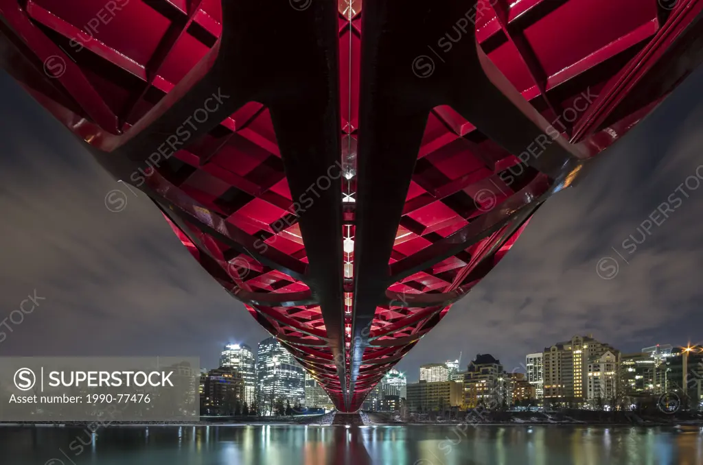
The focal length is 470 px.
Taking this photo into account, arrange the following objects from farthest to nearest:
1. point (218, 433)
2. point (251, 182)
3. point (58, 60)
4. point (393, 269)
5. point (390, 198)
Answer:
1. point (218, 433)
2. point (393, 269)
3. point (251, 182)
4. point (390, 198)
5. point (58, 60)

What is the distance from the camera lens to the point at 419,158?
8.57m

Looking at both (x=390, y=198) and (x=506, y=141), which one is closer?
(x=506, y=141)

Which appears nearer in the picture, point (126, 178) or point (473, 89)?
point (473, 89)

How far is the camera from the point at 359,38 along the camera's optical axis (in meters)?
6.12

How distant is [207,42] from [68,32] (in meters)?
1.60

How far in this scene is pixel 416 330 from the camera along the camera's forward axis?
22.8 m

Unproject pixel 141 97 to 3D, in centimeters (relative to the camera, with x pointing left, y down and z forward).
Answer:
(289, -186, 647)

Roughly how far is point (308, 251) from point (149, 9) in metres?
5.10

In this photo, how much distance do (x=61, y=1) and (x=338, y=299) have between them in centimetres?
952

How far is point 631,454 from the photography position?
29922mm

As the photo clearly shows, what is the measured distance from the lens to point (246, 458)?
1121 inches

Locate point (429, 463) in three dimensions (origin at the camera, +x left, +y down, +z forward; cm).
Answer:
(-386, 1148, 2331)

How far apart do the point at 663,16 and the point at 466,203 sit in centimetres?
526

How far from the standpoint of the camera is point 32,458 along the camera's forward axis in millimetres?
37406

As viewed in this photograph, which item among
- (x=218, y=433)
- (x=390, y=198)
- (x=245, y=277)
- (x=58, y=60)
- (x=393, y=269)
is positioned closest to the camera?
(x=58, y=60)

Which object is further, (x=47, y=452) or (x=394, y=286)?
(x=47, y=452)

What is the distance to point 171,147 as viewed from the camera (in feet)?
18.5

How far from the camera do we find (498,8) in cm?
565

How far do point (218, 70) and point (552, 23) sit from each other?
4.06m

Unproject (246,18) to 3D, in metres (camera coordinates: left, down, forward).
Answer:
(0.89, -1.80, 3.96)

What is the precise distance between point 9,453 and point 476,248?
49375mm

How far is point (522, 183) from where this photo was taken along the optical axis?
8.57m
